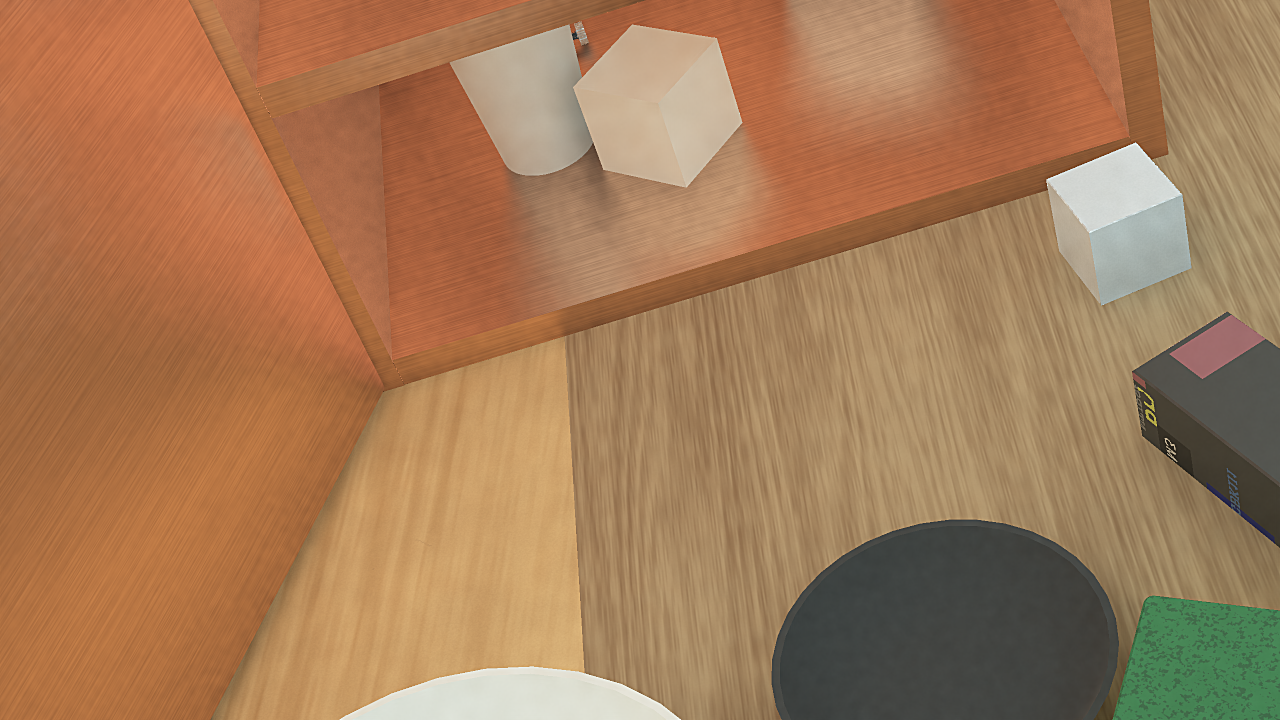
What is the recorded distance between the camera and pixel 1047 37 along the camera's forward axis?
942mm

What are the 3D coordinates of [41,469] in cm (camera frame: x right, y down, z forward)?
(-20.9, 3.8, 69.9)

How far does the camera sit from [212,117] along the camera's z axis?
78.7 cm

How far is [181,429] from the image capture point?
2.533ft

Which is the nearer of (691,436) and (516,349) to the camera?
(691,436)

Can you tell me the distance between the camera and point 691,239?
2.973 ft

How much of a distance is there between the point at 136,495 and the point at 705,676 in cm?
22.3

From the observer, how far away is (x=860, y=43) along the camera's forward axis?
98.0cm

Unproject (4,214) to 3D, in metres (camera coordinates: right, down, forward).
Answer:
(-0.216, -0.049, 0.680)

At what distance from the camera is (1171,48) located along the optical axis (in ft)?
3.069

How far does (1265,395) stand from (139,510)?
1.361ft

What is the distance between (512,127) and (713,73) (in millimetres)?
100

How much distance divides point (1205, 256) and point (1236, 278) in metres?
0.019

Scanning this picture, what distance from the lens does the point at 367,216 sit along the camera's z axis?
944 mm

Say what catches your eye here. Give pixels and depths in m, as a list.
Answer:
- block (1119, 223): 0.800 m

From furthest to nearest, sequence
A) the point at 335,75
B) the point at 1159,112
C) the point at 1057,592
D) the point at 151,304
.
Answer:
the point at 1159,112 > the point at 335,75 > the point at 151,304 > the point at 1057,592

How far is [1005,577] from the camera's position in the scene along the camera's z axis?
0.721m

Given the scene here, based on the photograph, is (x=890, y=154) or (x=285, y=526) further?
(x=890, y=154)
